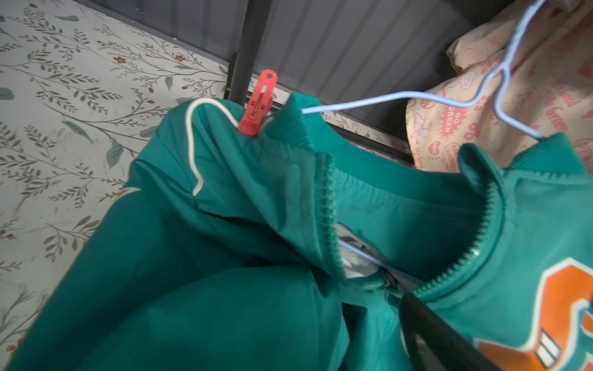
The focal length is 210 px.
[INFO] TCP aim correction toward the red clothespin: 1.0 inches left / 2.8 inches up
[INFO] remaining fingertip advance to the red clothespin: 3.4 inches
